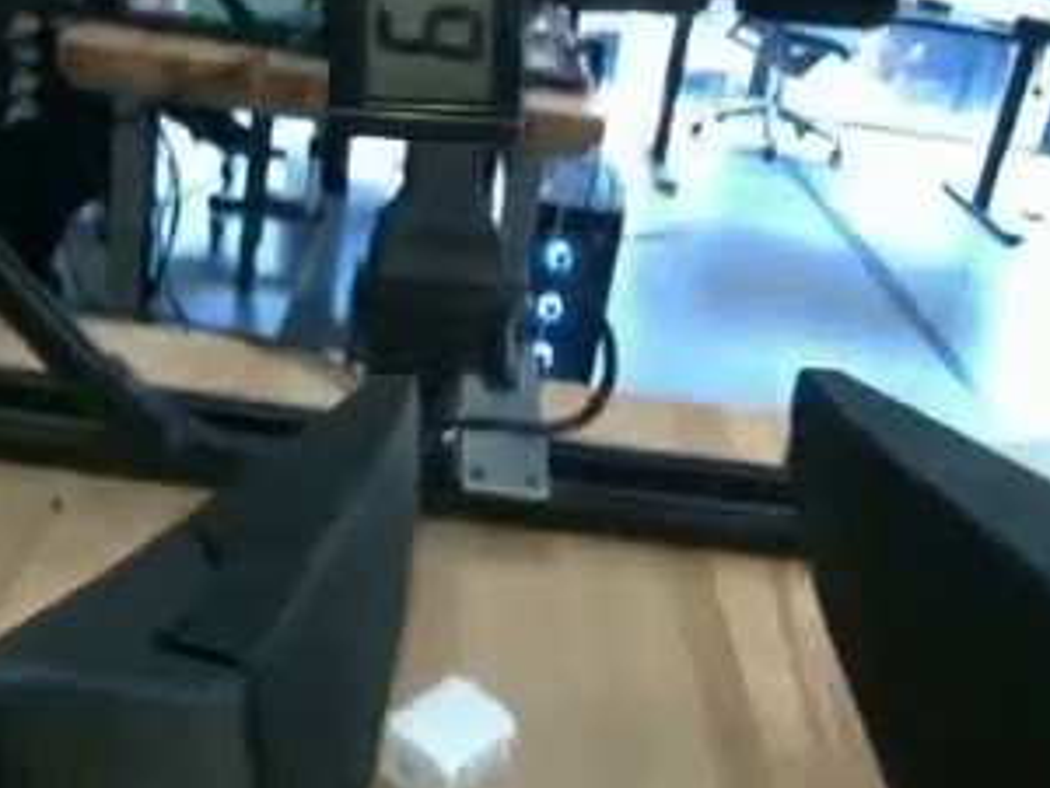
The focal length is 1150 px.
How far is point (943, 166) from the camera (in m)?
4.518
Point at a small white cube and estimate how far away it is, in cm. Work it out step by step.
Location: (449, 733)
Opposite edges: (394, 784), (498, 700)
Span in the image = √((498 − 394)² + (784 − 700)²) = 134 px
Real span ≈ 5.2 cm
Depth = focal length × real span ÷ span in the image = 1150 × 5.2 ÷ 134 = 44.6 cm
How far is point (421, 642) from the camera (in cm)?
54.0
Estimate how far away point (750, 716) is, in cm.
52.8
